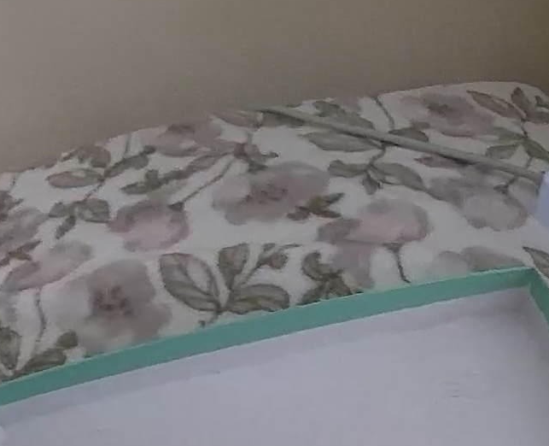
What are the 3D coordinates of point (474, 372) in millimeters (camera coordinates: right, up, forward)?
(93, -66, 223)

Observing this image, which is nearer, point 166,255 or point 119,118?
point 166,255

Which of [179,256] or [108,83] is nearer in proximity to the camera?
[179,256]

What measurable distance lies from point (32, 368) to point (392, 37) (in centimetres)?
39.2

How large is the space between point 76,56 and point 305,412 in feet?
1.248

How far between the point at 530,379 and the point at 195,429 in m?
0.159

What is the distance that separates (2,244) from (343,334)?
0.910ft

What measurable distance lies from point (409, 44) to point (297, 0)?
108 millimetres

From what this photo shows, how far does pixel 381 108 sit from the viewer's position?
422mm

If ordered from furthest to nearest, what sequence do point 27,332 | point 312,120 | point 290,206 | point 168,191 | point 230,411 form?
point 312,120 → point 168,191 → point 290,206 → point 27,332 → point 230,411

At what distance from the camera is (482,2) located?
0.435 metres

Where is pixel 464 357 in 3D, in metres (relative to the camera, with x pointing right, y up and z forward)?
(0.090, -0.061, 0.230)

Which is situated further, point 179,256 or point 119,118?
point 119,118

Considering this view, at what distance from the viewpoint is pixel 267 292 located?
0.281 meters

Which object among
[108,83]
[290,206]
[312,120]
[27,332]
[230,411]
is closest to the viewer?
[230,411]

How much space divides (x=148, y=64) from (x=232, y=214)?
7.92 inches

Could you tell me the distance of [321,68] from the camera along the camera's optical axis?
469 mm

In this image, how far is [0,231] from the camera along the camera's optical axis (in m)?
0.386

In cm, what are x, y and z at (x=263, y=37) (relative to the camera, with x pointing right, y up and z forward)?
(-1.3, 16.8, 45.0)

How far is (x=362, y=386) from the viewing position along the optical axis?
227mm

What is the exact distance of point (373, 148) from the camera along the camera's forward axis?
37.7 centimetres

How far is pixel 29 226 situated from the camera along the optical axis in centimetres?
37.9

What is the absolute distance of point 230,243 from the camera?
318mm
